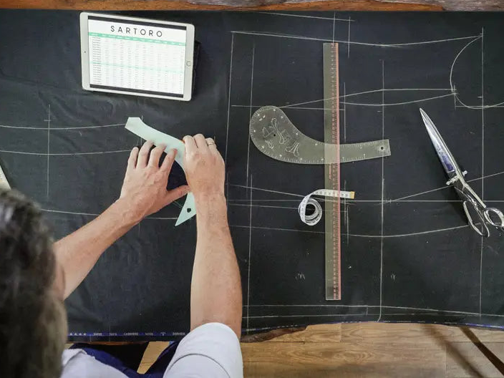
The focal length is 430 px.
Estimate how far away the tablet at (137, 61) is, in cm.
125.6
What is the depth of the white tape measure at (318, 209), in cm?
124.9
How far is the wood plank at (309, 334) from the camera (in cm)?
136.5
